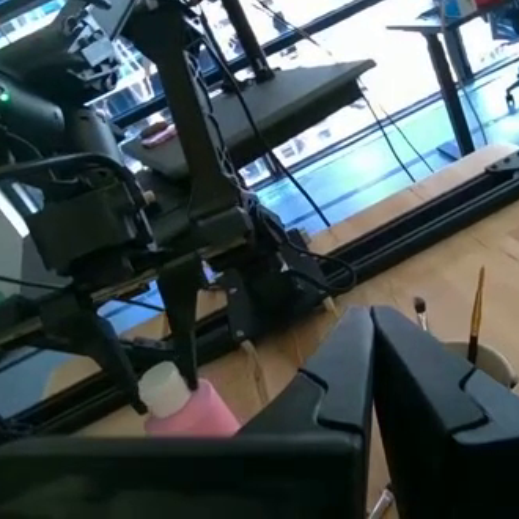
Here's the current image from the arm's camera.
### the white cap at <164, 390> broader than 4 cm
nope

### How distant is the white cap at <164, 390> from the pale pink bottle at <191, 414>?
2.3 cm

